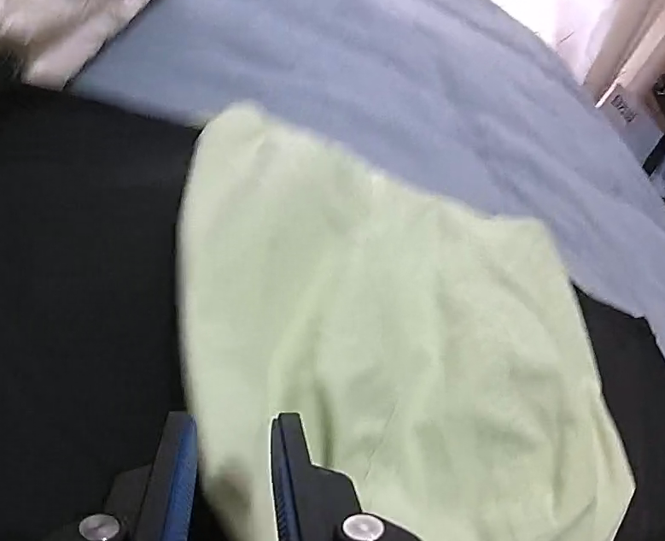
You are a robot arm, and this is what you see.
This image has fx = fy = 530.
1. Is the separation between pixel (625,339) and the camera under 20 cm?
No
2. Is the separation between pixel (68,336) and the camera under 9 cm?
No
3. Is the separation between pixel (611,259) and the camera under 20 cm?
No
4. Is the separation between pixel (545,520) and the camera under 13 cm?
No
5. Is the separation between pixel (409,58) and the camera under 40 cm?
No
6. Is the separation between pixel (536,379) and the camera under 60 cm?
Yes
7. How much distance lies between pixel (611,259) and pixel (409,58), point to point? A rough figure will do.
Approximately 34 cm
